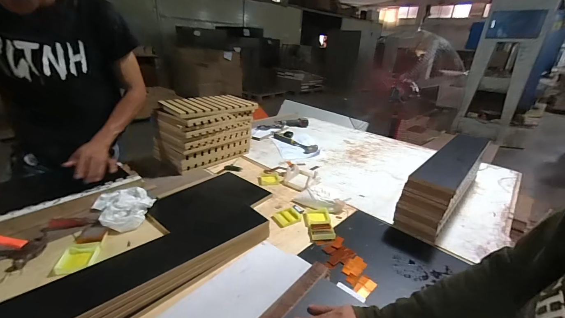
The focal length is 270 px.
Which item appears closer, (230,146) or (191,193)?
(191,193)

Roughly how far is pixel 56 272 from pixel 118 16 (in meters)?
0.731

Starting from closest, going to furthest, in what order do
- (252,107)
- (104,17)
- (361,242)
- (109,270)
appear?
1. (109,270)
2. (361,242)
3. (104,17)
4. (252,107)

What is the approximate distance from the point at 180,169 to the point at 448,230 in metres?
0.901

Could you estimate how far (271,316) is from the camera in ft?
1.496

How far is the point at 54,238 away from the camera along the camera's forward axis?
0.673 m

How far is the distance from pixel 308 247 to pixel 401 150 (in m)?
0.906

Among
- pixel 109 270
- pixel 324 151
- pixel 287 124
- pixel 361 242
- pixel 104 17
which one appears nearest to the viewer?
pixel 109 270

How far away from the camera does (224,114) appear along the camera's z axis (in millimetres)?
1035

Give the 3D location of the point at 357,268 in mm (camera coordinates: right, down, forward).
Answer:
(177, 257, 625)

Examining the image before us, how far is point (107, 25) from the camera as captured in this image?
81.1 cm

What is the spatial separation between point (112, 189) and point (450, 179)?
3.167 feet

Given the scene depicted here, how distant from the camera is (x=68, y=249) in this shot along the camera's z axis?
624 mm

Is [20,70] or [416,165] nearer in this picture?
[20,70]

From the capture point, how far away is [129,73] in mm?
918

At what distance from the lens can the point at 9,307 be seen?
1.448 feet

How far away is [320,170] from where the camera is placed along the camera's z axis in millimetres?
1110

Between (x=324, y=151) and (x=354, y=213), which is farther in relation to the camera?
(x=324, y=151)

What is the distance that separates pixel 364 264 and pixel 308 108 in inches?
89.53

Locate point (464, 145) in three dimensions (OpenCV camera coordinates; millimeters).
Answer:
(651, -48, 951)

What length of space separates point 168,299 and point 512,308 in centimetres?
56.9

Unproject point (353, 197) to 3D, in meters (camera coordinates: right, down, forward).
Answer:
(0.246, 0.131, 0.919)

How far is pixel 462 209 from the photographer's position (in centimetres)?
87.4
